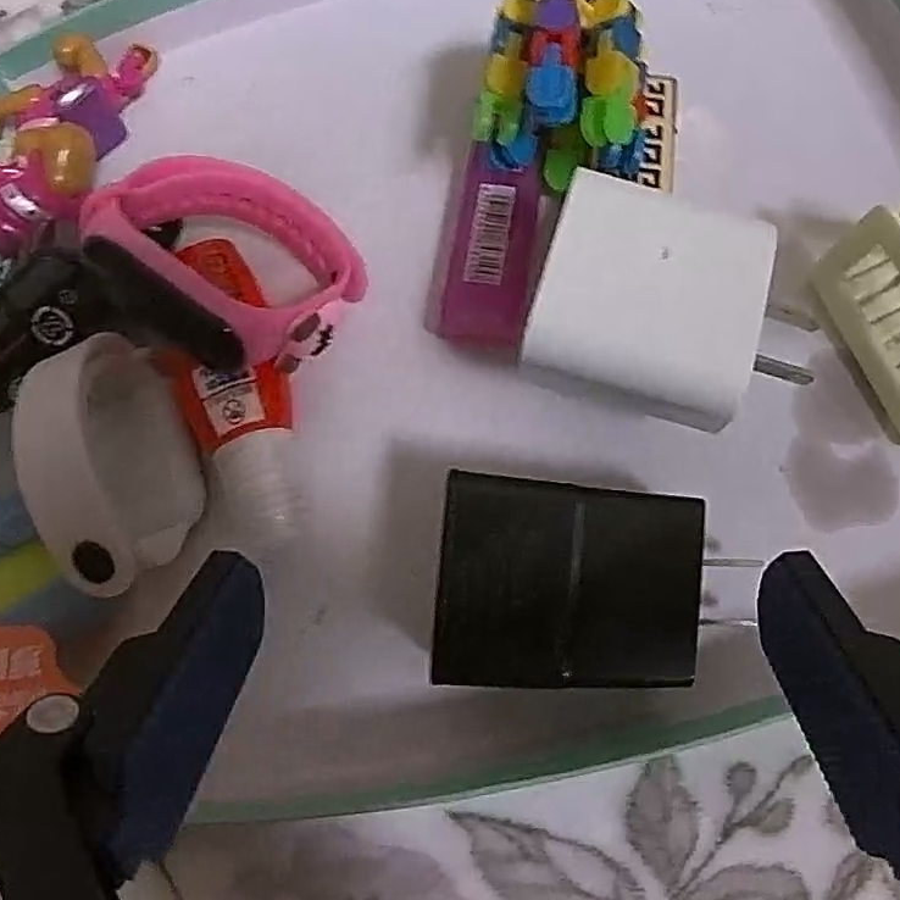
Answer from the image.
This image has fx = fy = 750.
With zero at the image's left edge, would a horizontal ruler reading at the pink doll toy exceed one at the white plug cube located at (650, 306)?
No
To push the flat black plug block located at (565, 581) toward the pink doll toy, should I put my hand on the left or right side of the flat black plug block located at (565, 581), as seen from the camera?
Right
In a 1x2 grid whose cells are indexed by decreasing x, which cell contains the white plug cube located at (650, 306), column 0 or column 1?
Column 0
